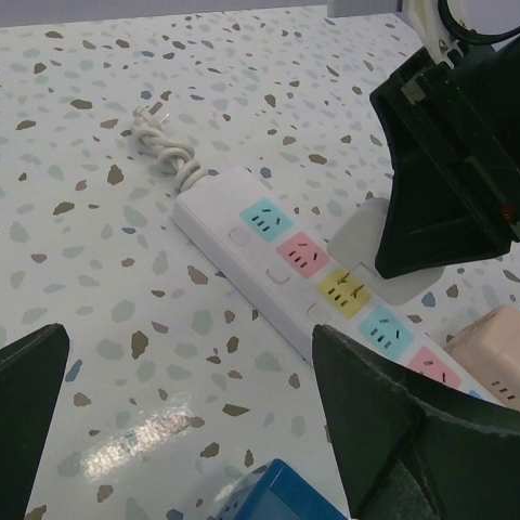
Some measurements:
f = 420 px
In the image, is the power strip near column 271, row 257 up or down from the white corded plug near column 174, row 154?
Down.
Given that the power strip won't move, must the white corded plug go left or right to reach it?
Right.
